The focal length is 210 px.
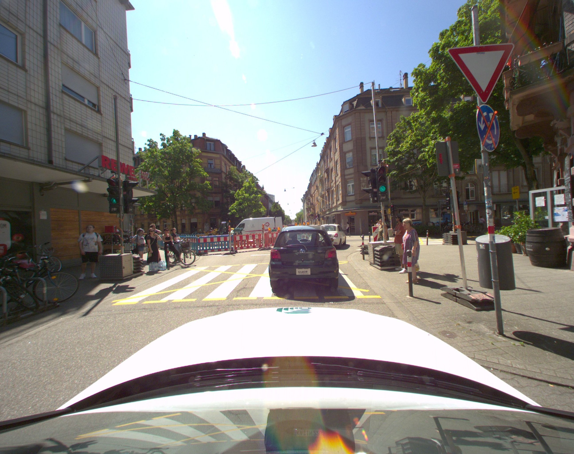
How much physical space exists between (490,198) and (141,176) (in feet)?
119

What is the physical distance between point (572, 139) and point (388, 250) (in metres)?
4.72

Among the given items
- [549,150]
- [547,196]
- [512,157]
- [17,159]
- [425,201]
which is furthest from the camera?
[425,201]

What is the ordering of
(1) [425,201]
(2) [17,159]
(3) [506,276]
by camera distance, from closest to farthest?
(3) [506,276] → (2) [17,159] → (1) [425,201]

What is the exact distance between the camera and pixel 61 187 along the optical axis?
8.47 meters

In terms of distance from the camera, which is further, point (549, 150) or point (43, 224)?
point (43, 224)

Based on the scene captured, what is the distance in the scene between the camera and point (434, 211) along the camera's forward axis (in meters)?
26.8

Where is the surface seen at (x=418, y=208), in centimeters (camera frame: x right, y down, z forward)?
(1590, -214, 2688)

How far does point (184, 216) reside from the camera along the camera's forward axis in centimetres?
4087

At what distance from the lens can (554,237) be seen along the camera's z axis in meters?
5.33

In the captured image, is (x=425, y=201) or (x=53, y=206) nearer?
(x=53, y=206)

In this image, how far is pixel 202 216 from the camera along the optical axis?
39113 mm

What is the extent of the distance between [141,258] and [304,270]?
645 centimetres

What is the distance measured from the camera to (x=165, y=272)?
8.01 meters

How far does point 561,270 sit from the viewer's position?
502 cm

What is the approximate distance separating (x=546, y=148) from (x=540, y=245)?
2.50m

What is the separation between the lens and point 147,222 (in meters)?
46.1

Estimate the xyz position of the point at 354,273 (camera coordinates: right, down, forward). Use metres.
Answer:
(1.91, 1.42, 6.49)

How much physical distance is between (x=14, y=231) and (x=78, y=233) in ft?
7.29

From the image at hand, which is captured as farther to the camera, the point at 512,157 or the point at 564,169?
the point at 512,157

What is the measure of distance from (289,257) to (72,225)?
420 inches

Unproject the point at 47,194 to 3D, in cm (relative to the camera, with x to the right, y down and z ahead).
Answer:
(-957, -119, 844)

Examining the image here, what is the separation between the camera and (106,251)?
24.9 ft
